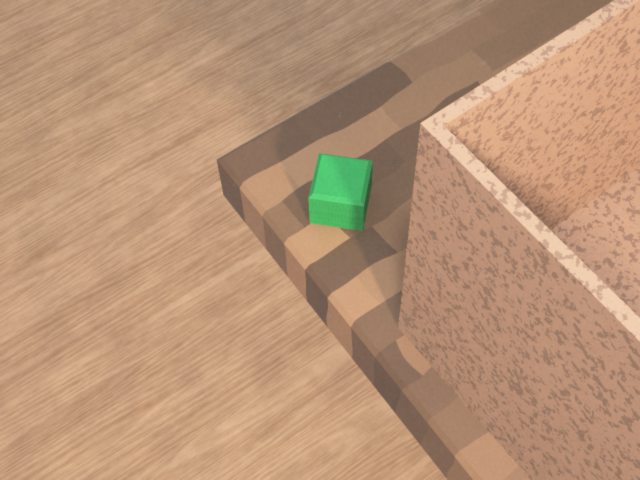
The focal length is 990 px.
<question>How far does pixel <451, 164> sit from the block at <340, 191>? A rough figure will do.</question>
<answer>Going straight from the block at <340, 191> to pixel <451, 164> covers 0.11 meters.</answer>
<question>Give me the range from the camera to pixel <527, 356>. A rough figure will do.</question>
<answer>In this image, the depth of pixel <527, 356> is roughly 0.27 meters.</answer>
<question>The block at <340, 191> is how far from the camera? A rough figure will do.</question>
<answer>The distance between the lens and the block at <340, 191> is 0.36 meters.</answer>
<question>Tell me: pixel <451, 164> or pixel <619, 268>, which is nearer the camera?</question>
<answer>Between pixel <451, 164> and pixel <619, 268>, the lens is nearest to pixel <451, 164>.</answer>
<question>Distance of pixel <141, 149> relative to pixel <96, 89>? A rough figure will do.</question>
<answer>As the crow flies, pixel <96, 89> to pixel <141, 149> is 0.14 meters.</answer>
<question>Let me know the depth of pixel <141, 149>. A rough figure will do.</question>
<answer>The distance from the camera to pixel <141, 149> is 1.46 meters.</answer>
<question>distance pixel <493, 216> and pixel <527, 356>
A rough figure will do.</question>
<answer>Going straight from pixel <493, 216> to pixel <527, 356> covers 0.05 meters.</answer>
